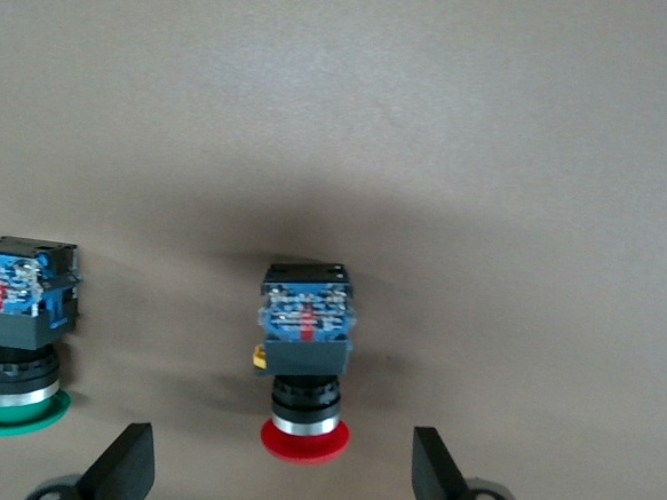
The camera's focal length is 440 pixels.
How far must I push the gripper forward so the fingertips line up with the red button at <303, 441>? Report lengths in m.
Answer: 0.02 m
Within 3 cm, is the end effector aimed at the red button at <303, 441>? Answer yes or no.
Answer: yes
